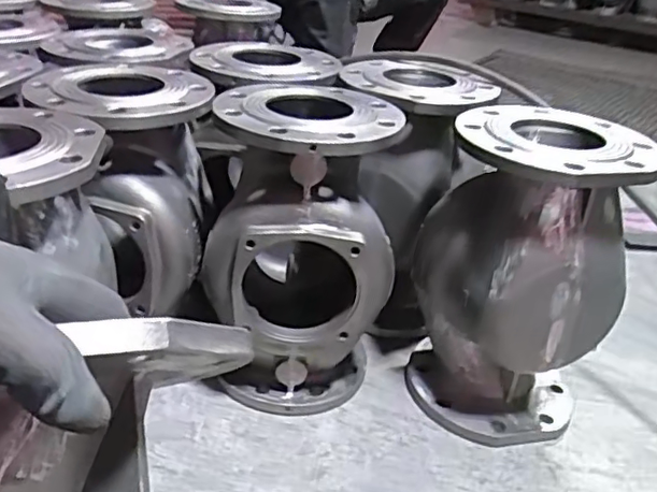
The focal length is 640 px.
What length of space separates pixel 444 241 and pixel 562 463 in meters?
0.297

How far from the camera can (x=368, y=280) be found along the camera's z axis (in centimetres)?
72.3

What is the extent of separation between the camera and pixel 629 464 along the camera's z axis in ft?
2.570

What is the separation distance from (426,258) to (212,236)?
268mm

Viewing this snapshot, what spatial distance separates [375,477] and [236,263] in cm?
29.0

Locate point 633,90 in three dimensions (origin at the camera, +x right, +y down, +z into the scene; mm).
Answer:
(887, -452, 1930)

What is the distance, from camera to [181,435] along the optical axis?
76.8 centimetres

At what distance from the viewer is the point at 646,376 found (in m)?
0.928

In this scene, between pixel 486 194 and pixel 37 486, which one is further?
pixel 486 194

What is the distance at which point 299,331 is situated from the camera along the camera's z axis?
768 mm

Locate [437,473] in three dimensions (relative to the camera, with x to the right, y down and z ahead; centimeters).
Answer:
(12.4, 26.1, 75.0)

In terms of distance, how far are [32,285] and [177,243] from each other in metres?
0.476

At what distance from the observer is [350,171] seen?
0.723 metres

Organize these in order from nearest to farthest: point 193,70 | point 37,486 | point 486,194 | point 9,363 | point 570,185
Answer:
point 9,363
point 37,486
point 570,185
point 486,194
point 193,70

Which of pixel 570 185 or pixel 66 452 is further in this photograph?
pixel 570 185

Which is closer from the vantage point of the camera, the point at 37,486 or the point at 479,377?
the point at 37,486

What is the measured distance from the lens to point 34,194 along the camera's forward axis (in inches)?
20.37

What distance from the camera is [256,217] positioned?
0.691m

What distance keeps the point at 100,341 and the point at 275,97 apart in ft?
1.715

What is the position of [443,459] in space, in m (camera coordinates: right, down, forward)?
(0.135, 0.251, 0.767)

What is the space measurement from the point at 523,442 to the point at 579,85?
4.916 feet

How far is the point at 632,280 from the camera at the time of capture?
3.745ft

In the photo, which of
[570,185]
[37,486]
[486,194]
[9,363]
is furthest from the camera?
[486,194]
